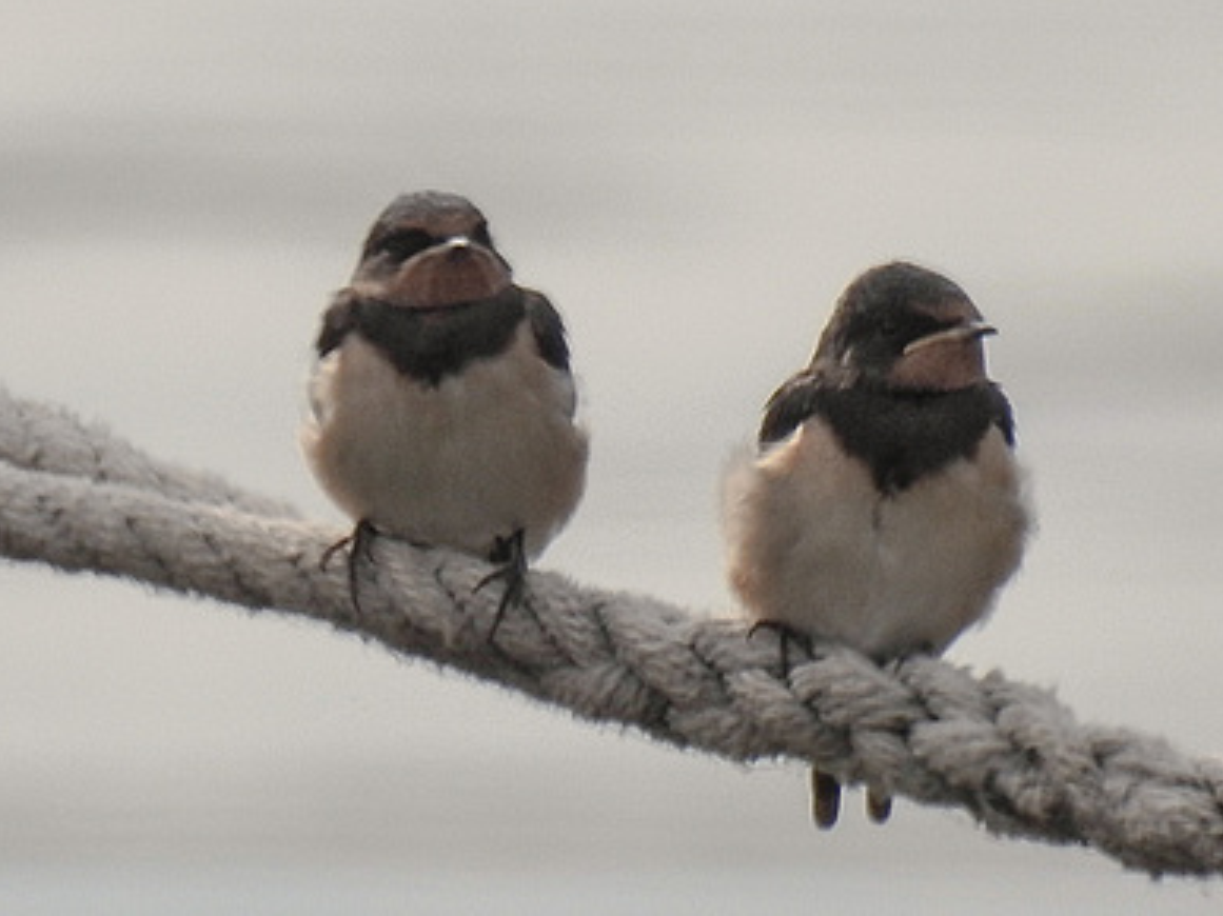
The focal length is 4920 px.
**Question:** Set the gripper width for the bird perched on rope at [880, 484]: how wide is it (centimetres)?
**Answer:** 5.9

**Question:** The bird perched on rope at [880, 484] is how far from the camera (centimetres)?
**Answer:** 98.8

